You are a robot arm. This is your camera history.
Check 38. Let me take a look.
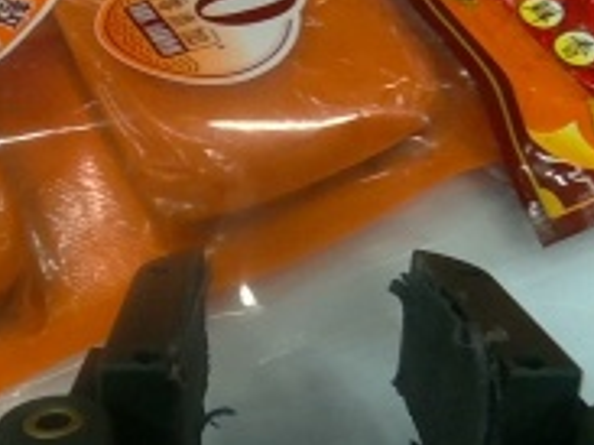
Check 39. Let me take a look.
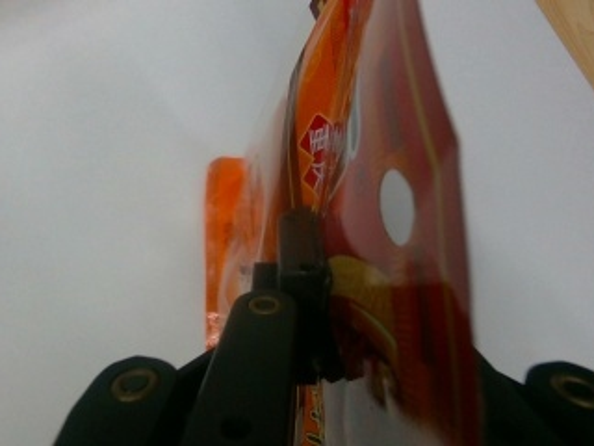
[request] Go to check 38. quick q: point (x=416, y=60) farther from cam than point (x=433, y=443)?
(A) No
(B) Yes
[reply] B
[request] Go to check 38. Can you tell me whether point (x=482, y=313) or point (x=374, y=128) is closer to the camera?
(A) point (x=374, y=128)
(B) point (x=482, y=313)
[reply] B
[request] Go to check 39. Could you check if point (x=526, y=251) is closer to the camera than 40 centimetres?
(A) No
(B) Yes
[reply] B
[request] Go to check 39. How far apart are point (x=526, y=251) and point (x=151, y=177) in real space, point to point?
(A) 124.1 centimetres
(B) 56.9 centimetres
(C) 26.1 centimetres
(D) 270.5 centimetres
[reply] C
